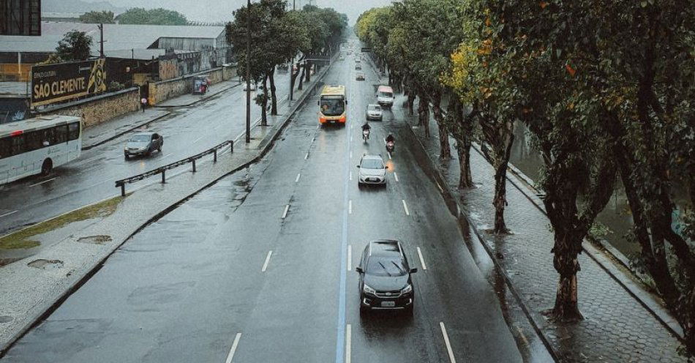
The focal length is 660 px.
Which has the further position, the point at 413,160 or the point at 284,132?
the point at 284,132

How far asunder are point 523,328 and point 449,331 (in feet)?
7.26

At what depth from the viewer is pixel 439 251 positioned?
25281 mm

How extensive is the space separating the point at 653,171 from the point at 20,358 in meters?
14.6

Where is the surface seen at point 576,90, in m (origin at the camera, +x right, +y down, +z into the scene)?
(4.70, -1.87, 13.64)

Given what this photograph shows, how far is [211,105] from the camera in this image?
246 ft

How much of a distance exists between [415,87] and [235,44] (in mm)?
15906

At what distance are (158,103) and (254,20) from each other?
23.5m

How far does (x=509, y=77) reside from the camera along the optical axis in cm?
1520

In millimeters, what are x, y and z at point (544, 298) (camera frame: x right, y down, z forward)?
(6016, 3583, 20266)

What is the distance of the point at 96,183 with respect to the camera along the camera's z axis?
3638cm

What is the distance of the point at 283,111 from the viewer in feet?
227

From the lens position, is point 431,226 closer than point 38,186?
Yes

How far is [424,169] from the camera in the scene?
41438mm

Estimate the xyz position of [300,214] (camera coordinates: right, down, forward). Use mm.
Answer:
(-2149, 1483, 30250)

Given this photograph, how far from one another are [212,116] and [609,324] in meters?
52.8

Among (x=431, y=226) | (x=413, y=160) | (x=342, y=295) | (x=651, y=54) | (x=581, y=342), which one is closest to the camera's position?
(x=651, y=54)

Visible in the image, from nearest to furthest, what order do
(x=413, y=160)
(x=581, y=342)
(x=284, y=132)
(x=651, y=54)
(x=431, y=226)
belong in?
(x=651, y=54), (x=581, y=342), (x=431, y=226), (x=413, y=160), (x=284, y=132)

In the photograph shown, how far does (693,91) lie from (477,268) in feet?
45.4

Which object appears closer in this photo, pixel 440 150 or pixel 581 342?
pixel 581 342

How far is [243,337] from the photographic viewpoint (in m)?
17.3

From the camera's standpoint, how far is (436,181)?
38.2 m

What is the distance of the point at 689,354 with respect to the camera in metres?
11.3
